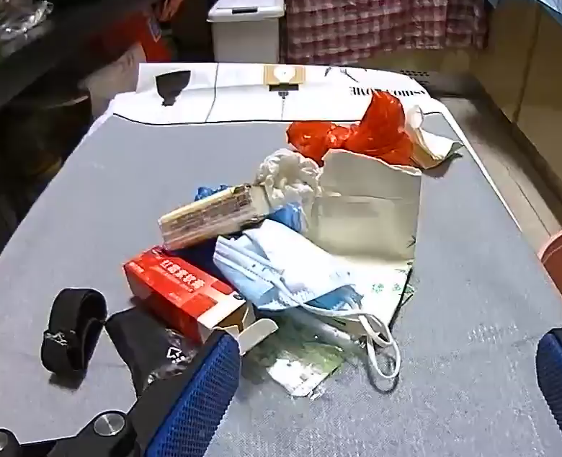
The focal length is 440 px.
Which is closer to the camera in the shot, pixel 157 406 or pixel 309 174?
pixel 157 406

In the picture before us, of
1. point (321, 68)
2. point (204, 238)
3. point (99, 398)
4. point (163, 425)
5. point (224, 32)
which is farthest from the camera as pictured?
point (224, 32)

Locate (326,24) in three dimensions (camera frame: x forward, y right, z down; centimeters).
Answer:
(120.2, 10.9, -59.4)

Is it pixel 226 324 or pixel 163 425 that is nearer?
pixel 163 425

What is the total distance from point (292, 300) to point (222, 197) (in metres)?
0.088

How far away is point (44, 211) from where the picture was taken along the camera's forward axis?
38.1 centimetres

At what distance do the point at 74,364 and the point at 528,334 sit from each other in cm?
29.7

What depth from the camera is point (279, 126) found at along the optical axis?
519mm

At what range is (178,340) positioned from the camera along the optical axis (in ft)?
0.885

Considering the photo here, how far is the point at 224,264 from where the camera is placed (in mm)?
281

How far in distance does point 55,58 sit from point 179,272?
32.1 cm

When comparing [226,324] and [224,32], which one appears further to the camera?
[224,32]

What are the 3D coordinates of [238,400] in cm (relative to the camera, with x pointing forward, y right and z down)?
(24.6, -2.8, 9.9)

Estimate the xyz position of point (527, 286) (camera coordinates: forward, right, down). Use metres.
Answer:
(0.285, 0.177, 0.044)

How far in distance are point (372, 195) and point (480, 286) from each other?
0.338 feet

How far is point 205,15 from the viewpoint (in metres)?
1.191

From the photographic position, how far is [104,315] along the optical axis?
30.0 cm

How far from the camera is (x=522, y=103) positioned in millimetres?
940

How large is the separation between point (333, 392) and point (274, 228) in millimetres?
112

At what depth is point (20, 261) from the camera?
0.333 meters

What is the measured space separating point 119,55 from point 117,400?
0.674 m

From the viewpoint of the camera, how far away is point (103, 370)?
264mm

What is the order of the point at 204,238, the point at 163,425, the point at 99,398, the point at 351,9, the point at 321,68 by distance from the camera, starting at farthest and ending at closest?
the point at 351,9
the point at 321,68
the point at 204,238
the point at 99,398
the point at 163,425
